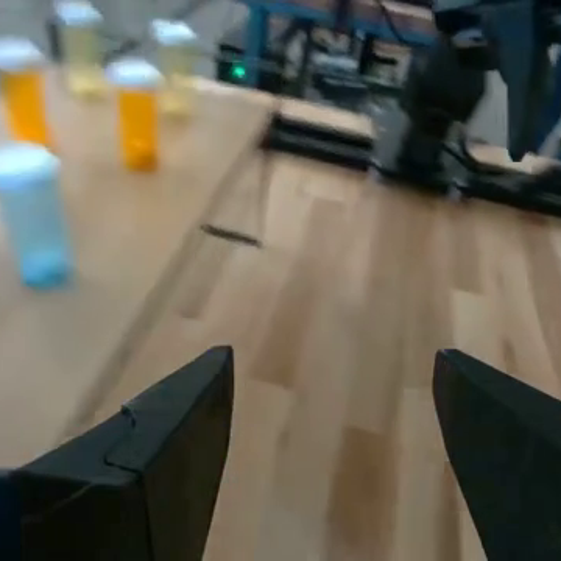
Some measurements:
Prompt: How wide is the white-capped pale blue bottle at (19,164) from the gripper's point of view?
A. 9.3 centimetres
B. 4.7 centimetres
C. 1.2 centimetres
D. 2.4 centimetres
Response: D. 2.4 centimetres

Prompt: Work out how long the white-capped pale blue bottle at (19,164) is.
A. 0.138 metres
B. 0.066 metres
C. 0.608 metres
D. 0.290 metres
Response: B. 0.066 metres

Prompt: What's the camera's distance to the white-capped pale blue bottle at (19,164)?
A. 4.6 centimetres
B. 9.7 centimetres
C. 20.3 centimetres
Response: C. 20.3 centimetres

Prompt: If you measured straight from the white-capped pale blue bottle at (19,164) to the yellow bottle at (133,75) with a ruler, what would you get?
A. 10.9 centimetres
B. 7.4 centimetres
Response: A. 10.9 centimetres

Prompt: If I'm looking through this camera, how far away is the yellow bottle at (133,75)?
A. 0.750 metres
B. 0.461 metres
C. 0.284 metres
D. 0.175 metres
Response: C. 0.284 metres

